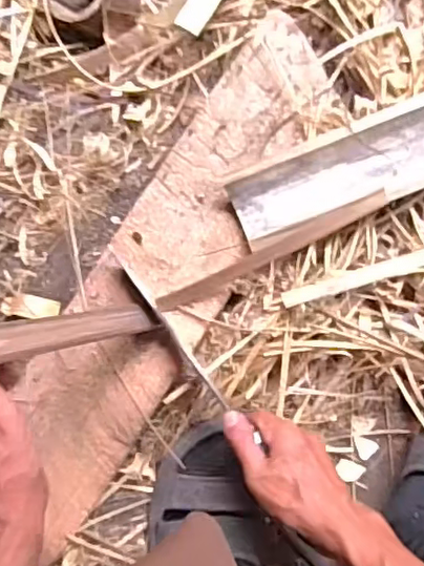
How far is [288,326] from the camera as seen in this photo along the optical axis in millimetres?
588

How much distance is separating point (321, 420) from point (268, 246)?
0.616 feet

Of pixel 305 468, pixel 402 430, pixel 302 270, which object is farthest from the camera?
pixel 402 430

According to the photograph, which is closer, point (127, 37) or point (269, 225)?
point (269, 225)

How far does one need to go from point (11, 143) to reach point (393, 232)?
0.383 meters

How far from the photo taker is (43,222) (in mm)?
660

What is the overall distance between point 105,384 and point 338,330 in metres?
0.220

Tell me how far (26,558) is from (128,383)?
226 millimetres

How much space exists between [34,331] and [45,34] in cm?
35.3

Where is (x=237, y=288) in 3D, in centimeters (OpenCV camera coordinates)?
(2.4, 0.5, 58.7)

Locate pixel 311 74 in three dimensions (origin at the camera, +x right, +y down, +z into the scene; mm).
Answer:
(94, -195, 605)

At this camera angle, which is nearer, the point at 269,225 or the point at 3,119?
the point at 269,225

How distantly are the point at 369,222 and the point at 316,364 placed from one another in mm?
154

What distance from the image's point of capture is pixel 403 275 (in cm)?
58.9

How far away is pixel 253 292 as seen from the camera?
0.599 m

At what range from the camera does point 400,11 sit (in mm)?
615

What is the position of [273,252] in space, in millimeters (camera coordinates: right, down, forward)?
(56, -27, 575)

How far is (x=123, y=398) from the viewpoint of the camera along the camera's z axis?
1.946 feet

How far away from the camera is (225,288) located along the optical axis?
0.593 metres

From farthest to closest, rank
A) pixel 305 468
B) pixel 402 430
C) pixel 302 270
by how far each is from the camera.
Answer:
pixel 402 430 > pixel 302 270 > pixel 305 468

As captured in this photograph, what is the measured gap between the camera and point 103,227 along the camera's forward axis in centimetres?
65.8

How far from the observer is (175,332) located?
600mm
